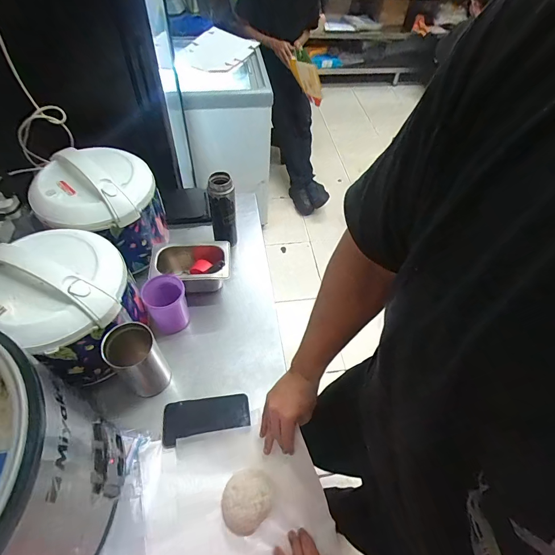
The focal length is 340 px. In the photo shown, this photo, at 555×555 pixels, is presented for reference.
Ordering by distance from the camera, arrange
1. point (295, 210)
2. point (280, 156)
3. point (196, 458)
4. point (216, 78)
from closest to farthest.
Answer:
1. point (196, 458)
2. point (216, 78)
3. point (295, 210)
4. point (280, 156)

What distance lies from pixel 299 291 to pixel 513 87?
1694 mm

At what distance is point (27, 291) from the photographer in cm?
56.4

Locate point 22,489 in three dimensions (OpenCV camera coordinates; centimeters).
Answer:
(-26.8, 22.3, 36.2)

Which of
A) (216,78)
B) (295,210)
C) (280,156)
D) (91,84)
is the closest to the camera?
(91,84)

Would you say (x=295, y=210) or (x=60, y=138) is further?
(x=295, y=210)

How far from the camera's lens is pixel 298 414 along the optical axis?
58.7 cm

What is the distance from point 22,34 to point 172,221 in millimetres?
518

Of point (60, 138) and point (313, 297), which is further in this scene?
point (313, 297)

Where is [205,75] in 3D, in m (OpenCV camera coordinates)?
(-0.327, -0.919, 1.566)

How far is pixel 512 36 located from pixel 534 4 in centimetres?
1.7

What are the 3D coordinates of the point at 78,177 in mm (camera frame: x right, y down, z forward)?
(-417, -210, 722)

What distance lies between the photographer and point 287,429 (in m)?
0.586

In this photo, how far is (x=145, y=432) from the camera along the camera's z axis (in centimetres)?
65.4

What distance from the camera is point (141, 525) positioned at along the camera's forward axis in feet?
1.876

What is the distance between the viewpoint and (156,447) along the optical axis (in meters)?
0.640

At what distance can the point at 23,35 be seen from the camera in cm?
78.0

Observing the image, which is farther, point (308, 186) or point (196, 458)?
point (308, 186)

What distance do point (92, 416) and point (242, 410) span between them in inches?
10.54

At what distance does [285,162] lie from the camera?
8.099 feet

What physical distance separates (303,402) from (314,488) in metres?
0.149

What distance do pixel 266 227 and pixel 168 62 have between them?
999 mm

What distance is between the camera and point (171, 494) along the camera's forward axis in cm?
60.1
